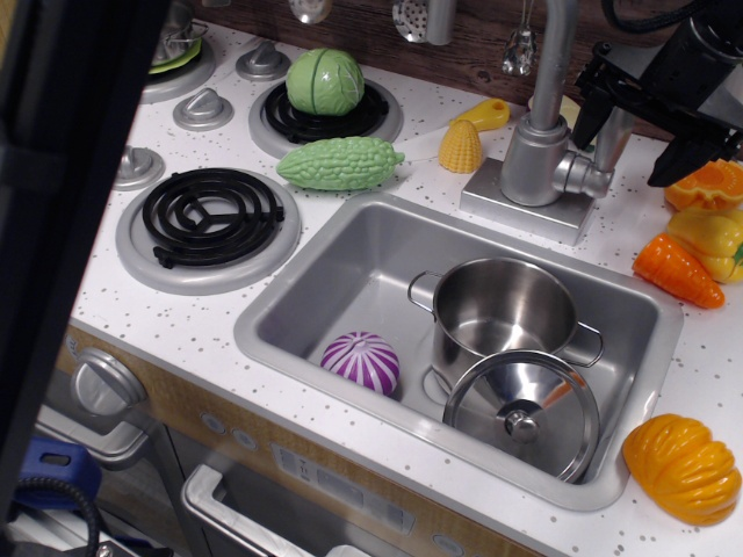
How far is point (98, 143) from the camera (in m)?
0.14
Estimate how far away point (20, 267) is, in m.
0.14
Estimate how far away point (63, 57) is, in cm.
12.4
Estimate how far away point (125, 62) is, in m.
0.13
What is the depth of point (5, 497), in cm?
17.5
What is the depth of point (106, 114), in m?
0.14
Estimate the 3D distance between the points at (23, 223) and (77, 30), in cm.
3.9
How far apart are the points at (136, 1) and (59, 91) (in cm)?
2.1
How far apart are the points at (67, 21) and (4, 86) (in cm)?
2.2
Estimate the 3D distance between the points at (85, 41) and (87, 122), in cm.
1.6
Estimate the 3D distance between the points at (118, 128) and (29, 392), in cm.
6.7
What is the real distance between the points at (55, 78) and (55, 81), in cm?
0.1
